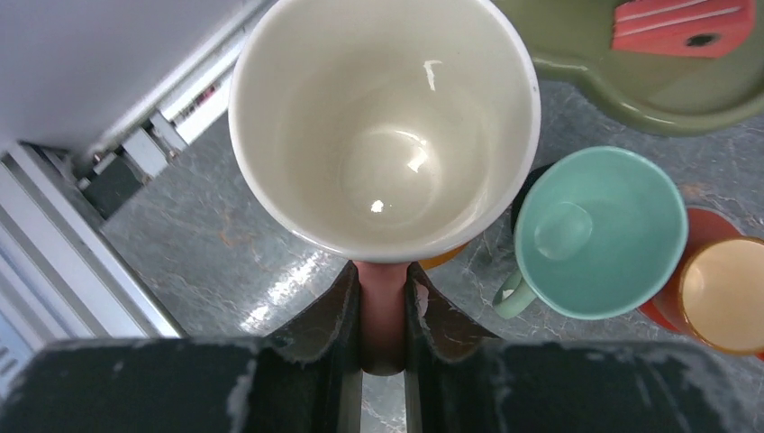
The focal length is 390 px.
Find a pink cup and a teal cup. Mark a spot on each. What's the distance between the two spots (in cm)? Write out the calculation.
Pink cup: at (383, 126), depth ≈ 14.9 cm
Teal cup: at (598, 230), depth ≈ 25.6 cm
Difference across the image ≈ 14.7 cm
Depth difference = 25.6 - 14.9 = 10.7 cm
Total distance = sqrt(difference across the image^2 + depth difference^2) = sqrt(14.7^2 + 10.7^2) = 18.2 cm
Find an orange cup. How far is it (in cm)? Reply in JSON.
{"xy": [725, 293], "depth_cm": 20.9}
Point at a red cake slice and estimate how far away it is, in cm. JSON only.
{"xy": [685, 22], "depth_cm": 24.0}
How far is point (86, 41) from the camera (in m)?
0.258
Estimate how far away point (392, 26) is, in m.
0.115
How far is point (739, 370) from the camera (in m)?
0.263
